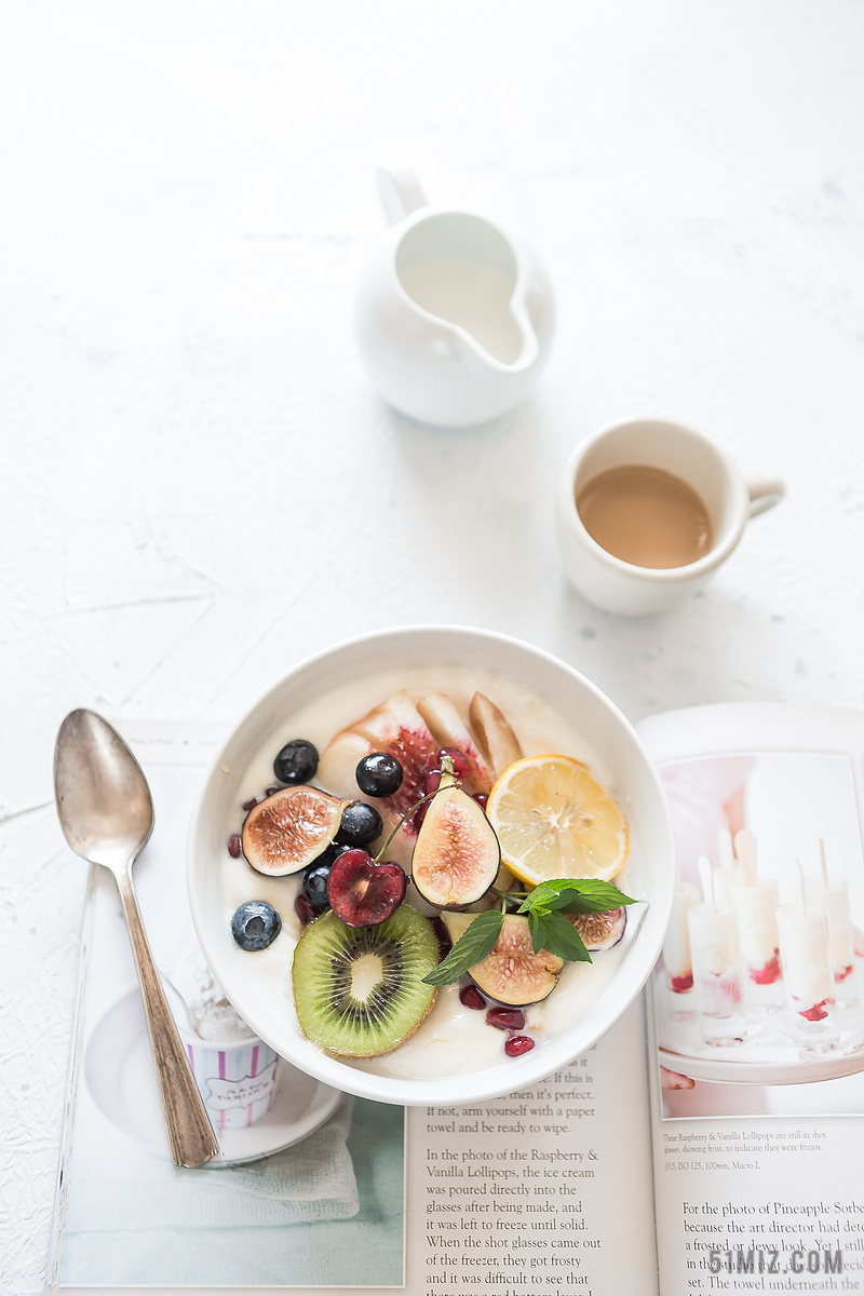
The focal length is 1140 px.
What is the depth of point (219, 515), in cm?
49.6
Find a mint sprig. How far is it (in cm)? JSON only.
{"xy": [540, 925], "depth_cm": 37.9}
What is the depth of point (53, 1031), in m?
0.440
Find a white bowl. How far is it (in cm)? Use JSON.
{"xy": [428, 653], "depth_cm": 42.9}
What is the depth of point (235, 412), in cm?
50.8
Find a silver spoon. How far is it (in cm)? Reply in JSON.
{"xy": [117, 845], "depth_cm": 44.4}
